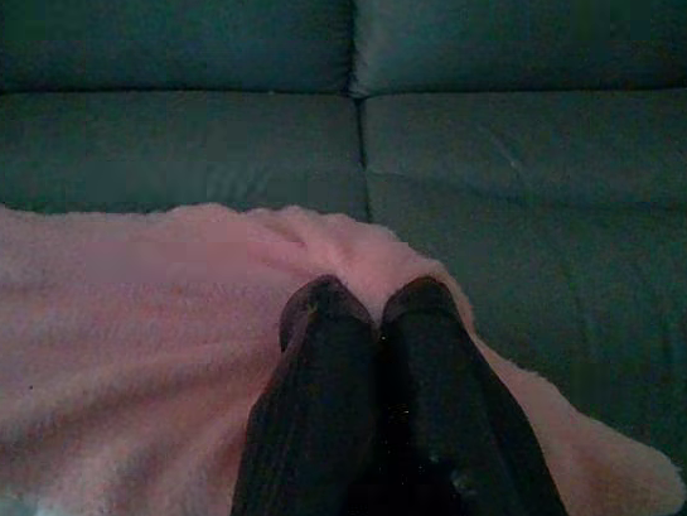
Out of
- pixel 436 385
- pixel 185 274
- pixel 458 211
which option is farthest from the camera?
pixel 458 211

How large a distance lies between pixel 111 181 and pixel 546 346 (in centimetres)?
42.3

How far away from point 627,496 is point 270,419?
63 millimetres

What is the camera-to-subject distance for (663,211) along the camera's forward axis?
1.494 ft

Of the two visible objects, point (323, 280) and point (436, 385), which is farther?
point (323, 280)

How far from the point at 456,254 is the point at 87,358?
324 millimetres

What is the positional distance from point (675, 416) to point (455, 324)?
37.3 cm

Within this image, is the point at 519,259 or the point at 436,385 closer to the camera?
the point at 436,385

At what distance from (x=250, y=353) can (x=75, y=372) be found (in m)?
0.031

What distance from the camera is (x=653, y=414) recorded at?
1.197 ft

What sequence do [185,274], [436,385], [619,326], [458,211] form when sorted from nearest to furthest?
[436,385]
[185,274]
[619,326]
[458,211]

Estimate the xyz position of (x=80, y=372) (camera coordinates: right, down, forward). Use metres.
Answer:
(-0.047, 0.021, 0.090)

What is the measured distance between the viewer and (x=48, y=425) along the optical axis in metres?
0.081

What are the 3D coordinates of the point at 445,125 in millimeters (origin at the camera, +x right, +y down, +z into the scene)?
(119, -155, 602)

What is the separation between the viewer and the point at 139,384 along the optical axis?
0.290ft

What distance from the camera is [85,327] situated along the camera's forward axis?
3.94 inches

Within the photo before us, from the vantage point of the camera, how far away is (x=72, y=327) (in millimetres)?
100

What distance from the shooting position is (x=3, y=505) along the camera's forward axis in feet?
0.251

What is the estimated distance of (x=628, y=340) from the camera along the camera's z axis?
35.8 cm

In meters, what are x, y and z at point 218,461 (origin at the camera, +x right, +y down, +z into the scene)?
(-0.019, 0.031, 0.078)

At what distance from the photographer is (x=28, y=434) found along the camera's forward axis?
0.080 meters

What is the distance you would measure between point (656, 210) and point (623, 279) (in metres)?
0.125

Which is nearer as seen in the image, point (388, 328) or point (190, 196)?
point (388, 328)
